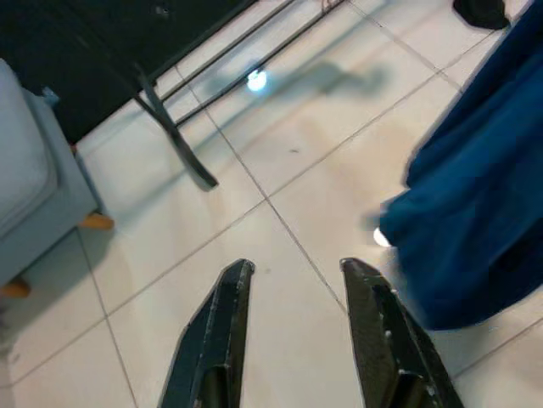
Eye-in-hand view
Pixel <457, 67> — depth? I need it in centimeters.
89.7
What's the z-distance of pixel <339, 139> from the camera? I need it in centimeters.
92.5
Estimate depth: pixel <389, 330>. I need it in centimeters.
7.6
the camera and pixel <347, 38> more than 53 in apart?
No
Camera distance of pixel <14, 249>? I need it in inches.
32.8
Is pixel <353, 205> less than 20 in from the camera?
No
